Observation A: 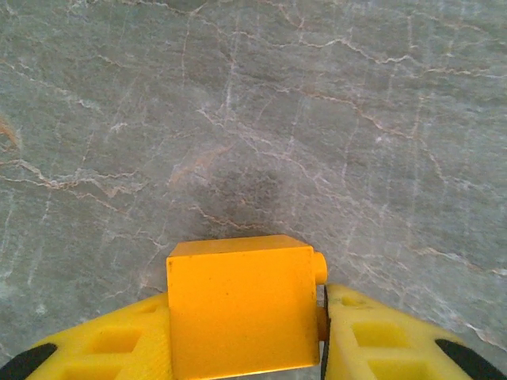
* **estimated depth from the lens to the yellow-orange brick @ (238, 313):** 77 mm
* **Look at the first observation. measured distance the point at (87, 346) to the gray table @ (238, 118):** 86 mm
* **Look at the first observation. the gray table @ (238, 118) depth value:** 118 mm
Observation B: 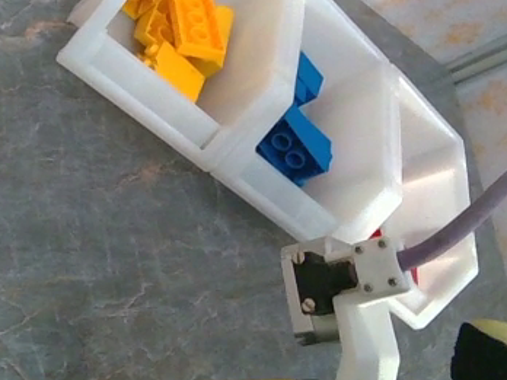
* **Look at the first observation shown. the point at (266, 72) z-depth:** 120 mm
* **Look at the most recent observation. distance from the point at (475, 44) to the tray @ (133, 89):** 708 mm
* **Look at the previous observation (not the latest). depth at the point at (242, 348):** 77 mm
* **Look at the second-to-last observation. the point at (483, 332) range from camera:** 118 mm
